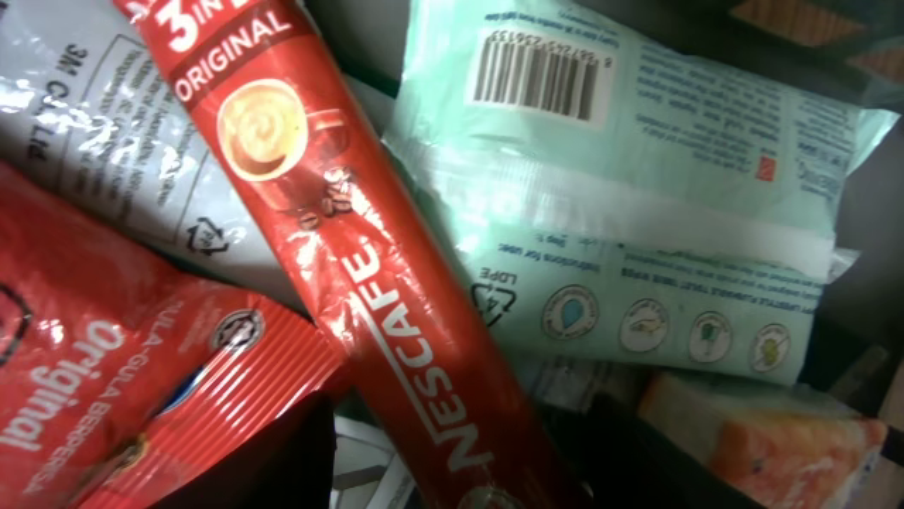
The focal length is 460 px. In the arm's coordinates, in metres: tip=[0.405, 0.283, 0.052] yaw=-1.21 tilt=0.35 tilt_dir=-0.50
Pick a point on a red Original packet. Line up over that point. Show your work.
Red Original packet: at (274, 365)
Going straight down, the gripper lands at: (451, 417)
Gap right in the picture ≈ -0.034 m
Gap up in the picture ≈ 0.013 m
Picture right, in the arm's axes = (cos(yaw), sin(yaw)) = (cos(-1.21), sin(-1.21)) = (0.353, -0.936)
Picture up, in the arm's axes = (-sin(yaw), cos(yaw)) = (0.936, 0.353)
Move = gap right × picture right + gap up × picture up = -0.034 × (0.353, -0.936) + 0.013 × (0.936, 0.353) = (0.000, 0.036) m
Target = tip + move = (0.405, 0.283) + (0.000, 0.036) = (0.405, 0.319) m
Length of the move = √(0.000² + 0.036²) = 0.036 m
Lined up already (within 0.02 m)? 0.036 ≥ 0.02, so no
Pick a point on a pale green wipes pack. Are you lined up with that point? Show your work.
Pale green wipes pack: at (629, 170)
Going straight down, the gripper lands at: (451, 417)
Gap right in the picture ≈ 0.038 m
Gap up in the picture ≈ 0.050 m
Picture right, in the arm's axes = (cos(yaw), sin(yaw)) = (cos(-1.21), sin(-1.21)) = (0.353, -0.936)
Picture up, in the arm's axes = (-sin(yaw), cos(yaw)) = (0.936, 0.353)
Move = gap right × picture right + gap up × picture up = 0.038 × (0.353, -0.936) + 0.050 × (0.936, 0.353) = (0.060, -0.018) m
Target = tip + move = (0.405, 0.283) + (0.060, -0.018) = (0.465, 0.265) m
Length of the move = √(0.060² + (-0.018)²) = 0.063 m
Lined up (within 0.02 m)? 0.063 ≥ 0.02, so no
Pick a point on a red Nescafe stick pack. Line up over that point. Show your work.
Red Nescafe stick pack: at (243, 58)
Going straight down, the gripper lands at: (451, 417)
Gap right in the picture ≈ -0.035 m
Gap up in the picture ≈ 0.069 m
Picture right, in the arm's axes = (cos(yaw), sin(yaw)) = (cos(-1.21), sin(-1.21)) = (0.353, -0.936)
Picture up, in the arm's axes = (-sin(yaw), cos(yaw)) = (0.936, 0.353)
Move = gap right × picture right + gap up × picture up = -0.035 × (0.353, -0.936) + 0.069 × (0.936, 0.353) = (0.052, 0.057) m
Target = tip + move = (0.405, 0.283) + (0.052, 0.057) = (0.457, 0.340) m
Length of the move = √(0.052² + 0.057²) = 0.077 m
Lined up already (within 0.02 m)? 0.077 ≥ 0.02, so no
